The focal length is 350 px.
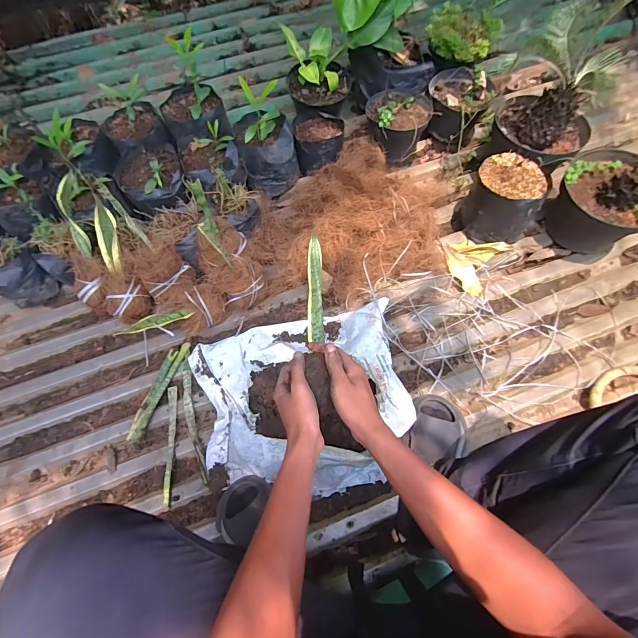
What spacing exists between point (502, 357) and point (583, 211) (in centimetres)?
36.5

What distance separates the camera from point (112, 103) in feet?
3.577

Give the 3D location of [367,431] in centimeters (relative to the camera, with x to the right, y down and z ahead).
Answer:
(5.9, 13.7, 43.1)

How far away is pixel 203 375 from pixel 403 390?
425mm

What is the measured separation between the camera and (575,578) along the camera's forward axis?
35.7 cm

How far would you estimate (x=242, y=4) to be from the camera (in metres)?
1.263

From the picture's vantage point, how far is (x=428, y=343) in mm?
791

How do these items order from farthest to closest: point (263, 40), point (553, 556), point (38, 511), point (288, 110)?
point (263, 40), point (288, 110), point (38, 511), point (553, 556)

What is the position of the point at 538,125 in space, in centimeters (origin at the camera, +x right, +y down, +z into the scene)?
(50.3, -44.4, 82.1)

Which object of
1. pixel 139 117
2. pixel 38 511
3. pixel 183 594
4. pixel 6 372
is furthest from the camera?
pixel 139 117

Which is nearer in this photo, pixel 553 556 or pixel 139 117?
pixel 553 556

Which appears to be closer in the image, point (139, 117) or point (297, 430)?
point (297, 430)

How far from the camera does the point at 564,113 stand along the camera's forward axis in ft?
2.581

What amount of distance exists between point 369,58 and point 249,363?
88.4 centimetres

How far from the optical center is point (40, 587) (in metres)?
0.256

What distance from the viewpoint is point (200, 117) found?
2.844 ft

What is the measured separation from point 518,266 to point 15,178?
1194 millimetres

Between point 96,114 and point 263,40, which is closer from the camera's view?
point 96,114

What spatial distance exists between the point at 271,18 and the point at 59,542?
5.276 feet

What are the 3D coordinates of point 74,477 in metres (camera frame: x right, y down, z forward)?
(-0.504, 0.326, 0.705)

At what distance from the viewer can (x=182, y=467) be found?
2.297 feet

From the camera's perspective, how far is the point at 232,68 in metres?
1.152

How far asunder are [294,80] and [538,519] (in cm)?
105.4
